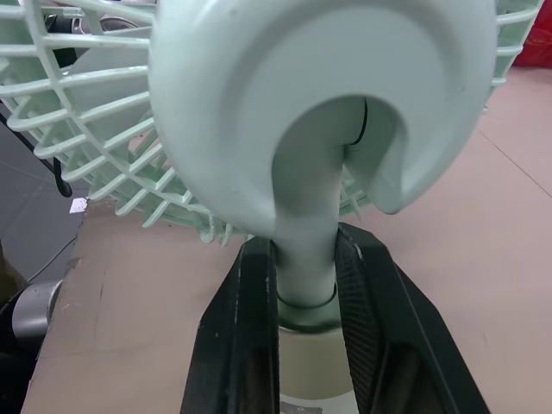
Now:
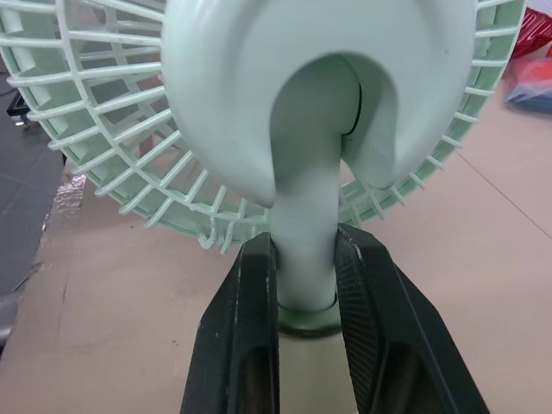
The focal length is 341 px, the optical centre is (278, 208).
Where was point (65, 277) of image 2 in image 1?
[101, 274]
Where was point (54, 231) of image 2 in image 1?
[90, 226]
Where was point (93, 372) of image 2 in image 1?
[131, 377]
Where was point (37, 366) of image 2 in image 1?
[76, 366]
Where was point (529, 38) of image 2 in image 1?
out of view
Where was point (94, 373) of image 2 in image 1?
[132, 378]
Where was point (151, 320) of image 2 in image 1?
[189, 325]
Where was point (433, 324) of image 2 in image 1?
on the gripper
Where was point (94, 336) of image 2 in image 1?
[131, 339]
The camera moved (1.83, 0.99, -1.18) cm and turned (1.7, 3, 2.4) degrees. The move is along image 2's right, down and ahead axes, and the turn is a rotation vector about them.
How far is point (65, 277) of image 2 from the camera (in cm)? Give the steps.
Match in image 1: (101, 274)
Lens distortion: small
With the camera's turn undone = (101, 274) rotated by (-1.7, -3, -2.4) degrees = (80, 295)
Parallax in y = 295 − 277 = 18 px
Pixels from centre = 295 − 208 = 87 px
Depth = (focal length × move down − pixels from centre × move ahead) / parallax = (341 × 0.99 − 87 × (-1.18)) / 18 = (337.59 − (-102.66)) / 18 = 440.25 / 18 = 24.5 cm
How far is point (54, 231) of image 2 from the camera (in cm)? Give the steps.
Match in image 1: (90, 226)
Lens distortion: small
With the camera's turn undone = (90, 226) rotated by (-1.7, -3, -2.4) degrees = (67, 245)
Parallax in y = 245 − 231 = 14 px
Pixels from centre = 245 − 208 = 37 px
Depth = (focal length × move down − pixels from centre × move ahead) / parallax = (341 × 0.99 − 37 × (-1.18)) / 14 = (337.59 − (-43.66)) / 14 = 381.25 / 14 = 27.2 cm
